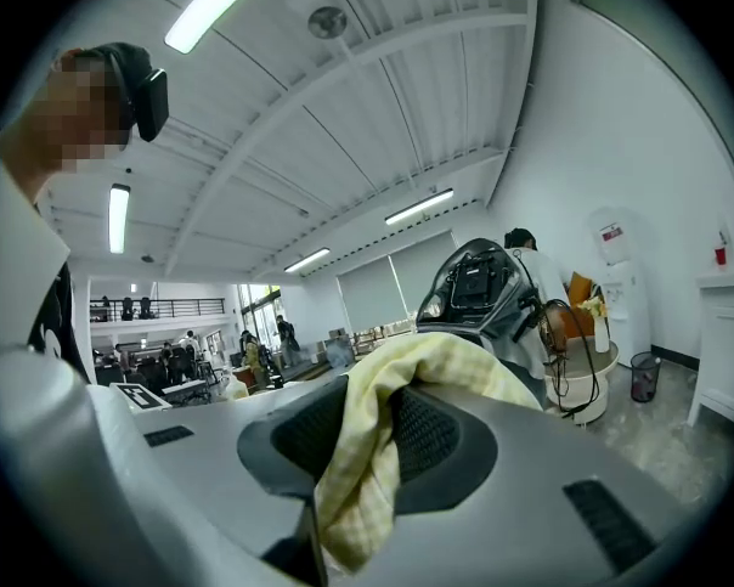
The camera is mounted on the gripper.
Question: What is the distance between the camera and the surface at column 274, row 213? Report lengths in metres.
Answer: 2.405

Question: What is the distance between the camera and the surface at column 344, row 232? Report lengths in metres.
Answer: 3.651

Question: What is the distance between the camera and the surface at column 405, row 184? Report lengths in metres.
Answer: 2.471

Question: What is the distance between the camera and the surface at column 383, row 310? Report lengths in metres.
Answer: 4.625

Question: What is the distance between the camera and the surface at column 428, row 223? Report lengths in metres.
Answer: 4.077

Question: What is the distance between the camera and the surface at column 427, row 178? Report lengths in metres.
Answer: 2.342

